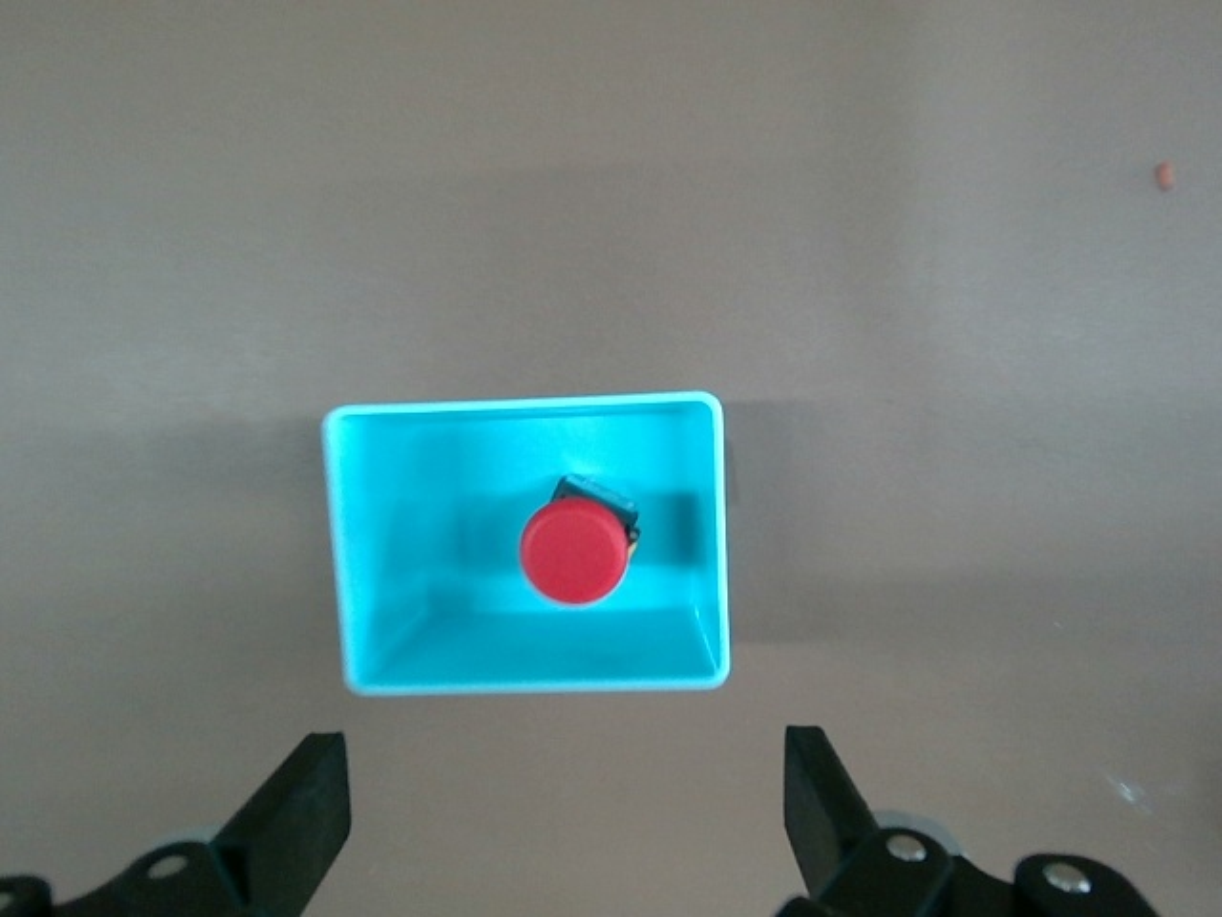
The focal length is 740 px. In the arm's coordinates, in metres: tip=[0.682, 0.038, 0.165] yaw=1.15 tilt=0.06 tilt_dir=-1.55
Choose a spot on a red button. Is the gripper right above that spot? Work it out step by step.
Red button: pixel (571, 553)
Where the gripper would land: (605, 604)
Offset right in the picture ≈ -0.011 m
Offset up in the picture ≈ 0.019 m
Picture right, in the arm's axes = (cos(yaw), sin(yaw)) = (cos(1.15), sin(1.15)) = (0.408, 0.913)
Picture up, in the arm's axes = (-sin(yaw), cos(yaw)) = (-0.913, 0.408)
Move = offset right × picture right + offset up × picture up = -0.011 × (0.408, 0.913) + 0.019 × (-0.913, 0.408) = (-0.022, -0.002) m
Goal = tip + move = (0.682, 0.038) + (-0.022, -0.002) = (0.660, 0.036) m
Length of the move = √((-0.022)² + (-0.002)²) = 0.022 m
Lined up (within 0.02 m)? 0.022 ≥ 0.02, so no
